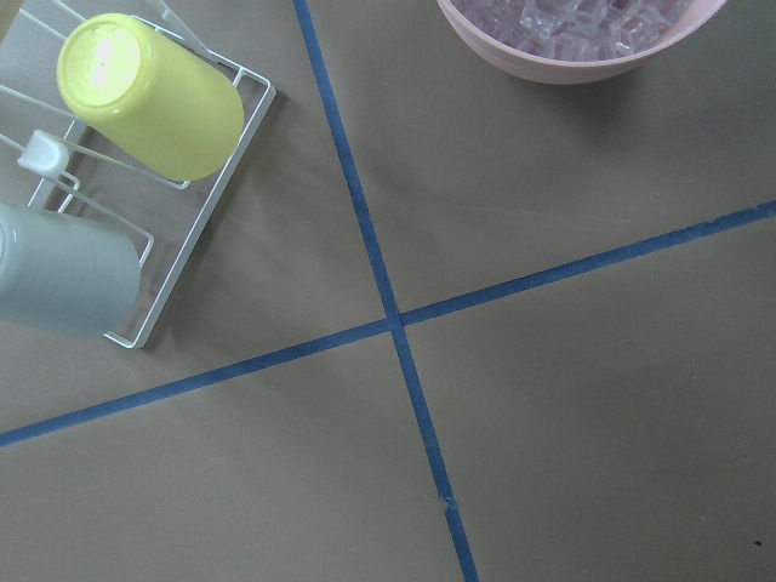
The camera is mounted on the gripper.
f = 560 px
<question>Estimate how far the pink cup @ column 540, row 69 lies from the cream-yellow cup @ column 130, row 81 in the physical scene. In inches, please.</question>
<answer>~9.0 in</answer>
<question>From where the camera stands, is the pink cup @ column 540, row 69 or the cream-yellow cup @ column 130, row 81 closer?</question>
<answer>the cream-yellow cup</answer>
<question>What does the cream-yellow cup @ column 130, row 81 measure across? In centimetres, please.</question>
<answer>~6.2 cm</answer>
